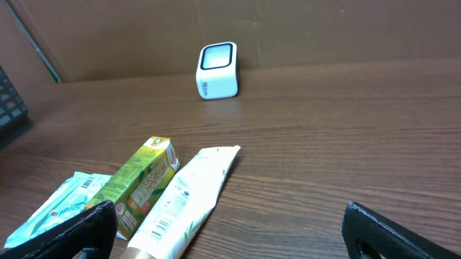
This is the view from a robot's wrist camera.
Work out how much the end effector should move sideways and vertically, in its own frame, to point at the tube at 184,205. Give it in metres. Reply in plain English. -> In the gripper frame, pointing the fingers straight at the tube at 184,205 calls for a shift of 0.052 metres to the left and 0.123 metres down.
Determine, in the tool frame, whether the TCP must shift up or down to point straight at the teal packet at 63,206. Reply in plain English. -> In the gripper's own frame, pointing straight at the teal packet at 63,206 requires the gripper to move down.
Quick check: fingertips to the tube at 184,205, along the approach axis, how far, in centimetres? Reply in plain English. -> The along-axis distance from the fingertips to the tube at 184,205 works out to 13.8 centimetres.
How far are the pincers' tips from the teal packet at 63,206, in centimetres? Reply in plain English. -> The Euclidean distance from the gripper fingertips to the teal packet at 63,206 is 32.5 centimetres.
